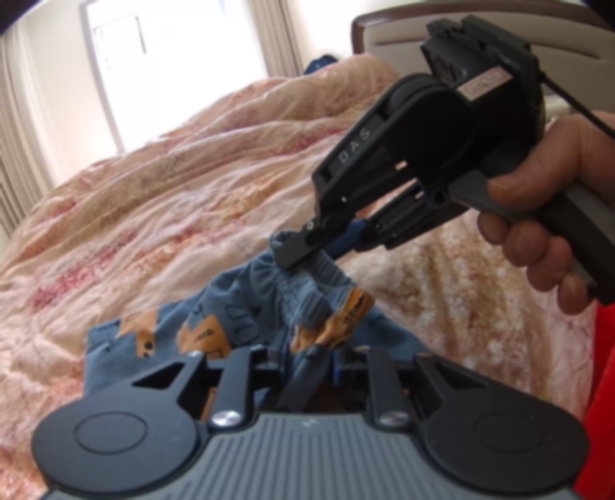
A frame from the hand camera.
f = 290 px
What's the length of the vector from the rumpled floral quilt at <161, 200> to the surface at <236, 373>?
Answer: 0.506 metres
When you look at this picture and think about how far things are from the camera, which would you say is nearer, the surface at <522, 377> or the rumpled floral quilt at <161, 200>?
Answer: the surface at <522, 377>
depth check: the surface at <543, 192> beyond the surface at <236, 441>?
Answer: yes
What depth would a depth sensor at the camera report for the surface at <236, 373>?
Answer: 0.081 metres
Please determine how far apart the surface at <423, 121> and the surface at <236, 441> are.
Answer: 0.119 metres
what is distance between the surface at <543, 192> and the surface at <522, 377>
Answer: 0.127 metres
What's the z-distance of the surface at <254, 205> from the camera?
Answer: 0.366 metres
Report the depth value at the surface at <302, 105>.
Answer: 0.704 metres
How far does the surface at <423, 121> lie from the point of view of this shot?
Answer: 0.095 metres
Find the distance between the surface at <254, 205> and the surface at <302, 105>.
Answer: 0.499 metres
